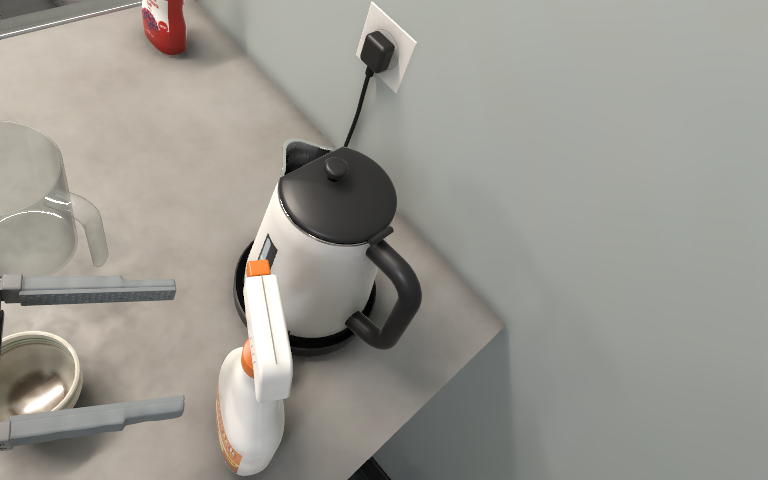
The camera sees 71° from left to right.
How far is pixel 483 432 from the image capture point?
949 mm

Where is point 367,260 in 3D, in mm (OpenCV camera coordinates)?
(-17, 21, 540)

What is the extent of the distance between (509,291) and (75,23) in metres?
0.775

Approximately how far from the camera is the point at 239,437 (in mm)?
471

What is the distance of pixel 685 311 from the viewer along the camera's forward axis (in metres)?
0.551

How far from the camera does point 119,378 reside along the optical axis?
58.1 cm

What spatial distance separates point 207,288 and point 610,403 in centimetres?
53.3

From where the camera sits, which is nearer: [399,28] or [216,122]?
[399,28]

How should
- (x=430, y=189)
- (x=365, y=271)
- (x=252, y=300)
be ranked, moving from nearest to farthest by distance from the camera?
(x=252, y=300) → (x=365, y=271) → (x=430, y=189)

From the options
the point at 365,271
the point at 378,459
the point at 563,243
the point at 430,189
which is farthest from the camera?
the point at 378,459

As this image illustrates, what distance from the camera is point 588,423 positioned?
2.426ft

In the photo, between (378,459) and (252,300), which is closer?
(252,300)

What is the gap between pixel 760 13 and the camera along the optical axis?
0.391 meters

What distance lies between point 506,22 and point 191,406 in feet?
1.717

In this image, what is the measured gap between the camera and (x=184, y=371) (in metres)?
0.603

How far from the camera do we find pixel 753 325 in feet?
1.663

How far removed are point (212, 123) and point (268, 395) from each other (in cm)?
54.1

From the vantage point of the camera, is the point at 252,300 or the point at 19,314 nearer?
the point at 252,300

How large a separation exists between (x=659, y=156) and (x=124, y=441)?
59.5 centimetres

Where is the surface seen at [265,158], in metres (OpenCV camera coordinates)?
(-0.176, -0.121, 0.797)

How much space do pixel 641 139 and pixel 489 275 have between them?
0.295 metres

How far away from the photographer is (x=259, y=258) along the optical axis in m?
0.577

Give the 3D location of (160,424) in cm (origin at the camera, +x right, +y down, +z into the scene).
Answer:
(-23.7, 19.6, 56.8)
